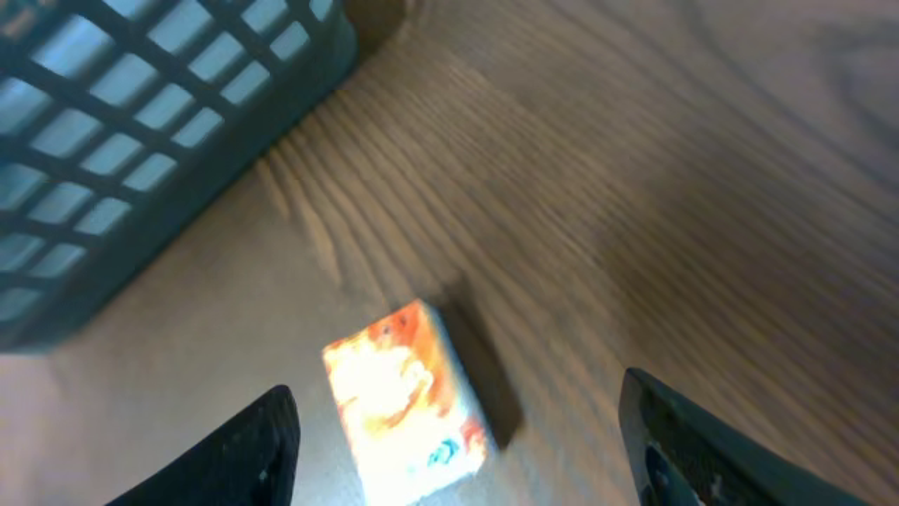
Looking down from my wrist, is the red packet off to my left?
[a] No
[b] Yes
[b]
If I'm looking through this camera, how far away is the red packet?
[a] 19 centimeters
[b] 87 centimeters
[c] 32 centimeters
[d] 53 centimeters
[a]
